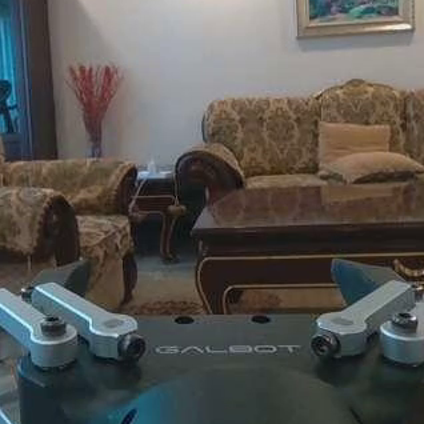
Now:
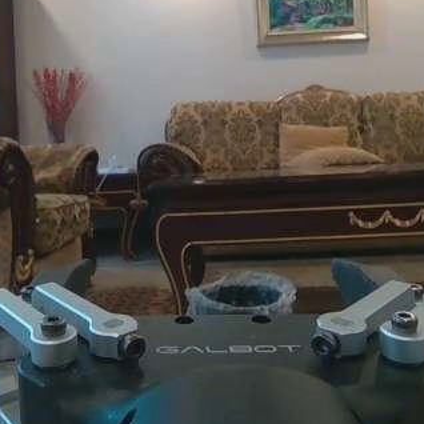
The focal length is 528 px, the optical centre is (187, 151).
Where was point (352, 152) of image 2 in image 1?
[395, 160]
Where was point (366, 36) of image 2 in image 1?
[411, 26]
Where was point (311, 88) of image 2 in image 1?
[352, 82]
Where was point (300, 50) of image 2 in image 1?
[341, 41]
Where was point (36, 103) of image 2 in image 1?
[73, 98]
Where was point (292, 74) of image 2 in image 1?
[332, 66]
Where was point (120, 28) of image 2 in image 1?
[155, 21]
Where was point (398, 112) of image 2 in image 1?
out of view
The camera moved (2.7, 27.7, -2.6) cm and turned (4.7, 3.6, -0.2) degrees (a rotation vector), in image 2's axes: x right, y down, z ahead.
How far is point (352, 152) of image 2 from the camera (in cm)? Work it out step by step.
Same point in image 1: (395, 160)
Lens distortion: small
Without the rotation = (395, 160) rotated by (-4.7, -3.6, 0.2) degrees = (358, 203)
Parallax in y = 203 − 152 = 51 px
Pixels from centre = 203 − 151 = 52 px
Depth = (focal length × move down − pixels from centre × move ahead) ÷ parallax = (528 × 27.7 − 52 × (-2.6)) ÷ 51 = (14625.6 − (-135.2)) ÷ 51 = 14760.8 ÷ 51 = 289.4 cm
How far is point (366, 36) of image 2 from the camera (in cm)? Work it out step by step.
Same point in image 1: (411, 26)
Lens distortion: small
Without the rotation = (411, 26) rotated by (-4.7, -3.6, 0.2) degrees = (370, 74)
Parallax in y = 74 − 36 = 38 px
Pixels from centre = 74 − 151 = -77 px
Depth = (focal length × move down − pixels from centre × move ahead) ÷ parallax = (528 × 27.7 − (-77) × (-2.6)) ÷ 38 = (14625.6 − 200.2) ÷ 38 = 14425.4 ÷ 38 = 379.6 cm
